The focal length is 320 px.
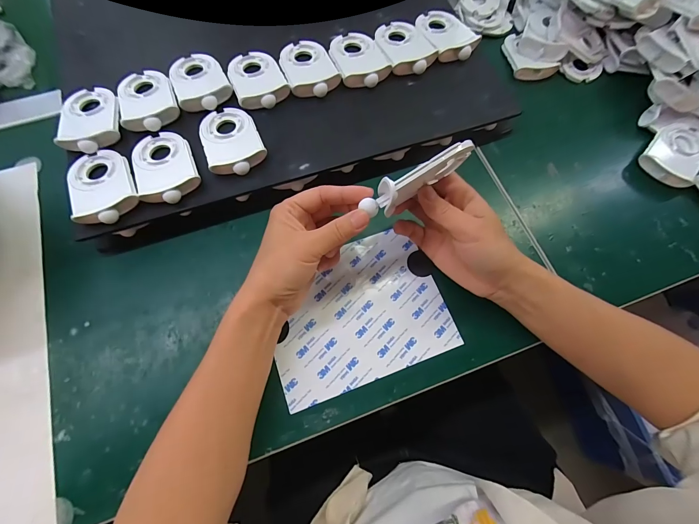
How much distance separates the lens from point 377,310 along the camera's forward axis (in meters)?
0.32

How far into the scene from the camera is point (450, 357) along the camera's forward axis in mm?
309

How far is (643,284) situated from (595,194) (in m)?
0.11

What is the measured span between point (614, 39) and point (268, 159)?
49.5 centimetres

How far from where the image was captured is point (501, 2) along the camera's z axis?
1.525 feet

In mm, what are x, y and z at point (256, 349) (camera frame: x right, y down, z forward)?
(-74, 70, 258)

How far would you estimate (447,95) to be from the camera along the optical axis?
383 mm

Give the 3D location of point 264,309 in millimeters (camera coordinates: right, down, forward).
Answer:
(-67, 38, 257)

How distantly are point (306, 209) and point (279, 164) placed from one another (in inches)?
3.80

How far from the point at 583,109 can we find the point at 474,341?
1.185 ft

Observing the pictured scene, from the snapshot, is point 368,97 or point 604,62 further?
point 604,62

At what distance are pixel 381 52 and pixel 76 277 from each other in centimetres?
42.0

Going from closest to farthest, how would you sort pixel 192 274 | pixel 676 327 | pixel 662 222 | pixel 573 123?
pixel 192 274 < pixel 662 222 < pixel 573 123 < pixel 676 327

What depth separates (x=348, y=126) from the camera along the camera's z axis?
366mm

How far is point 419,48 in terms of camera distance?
0.39 meters

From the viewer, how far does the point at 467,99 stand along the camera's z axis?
37.9 cm

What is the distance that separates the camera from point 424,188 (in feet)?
0.89

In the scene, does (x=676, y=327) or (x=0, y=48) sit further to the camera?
(x=676, y=327)

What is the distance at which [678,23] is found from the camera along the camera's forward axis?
15.37 inches

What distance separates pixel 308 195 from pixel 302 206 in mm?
10

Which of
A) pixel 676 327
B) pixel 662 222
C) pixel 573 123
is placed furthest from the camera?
pixel 676 327

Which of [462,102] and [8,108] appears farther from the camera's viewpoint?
[8,108]

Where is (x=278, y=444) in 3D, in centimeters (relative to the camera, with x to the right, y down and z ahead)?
(-6.2, 15.9, 28.2)
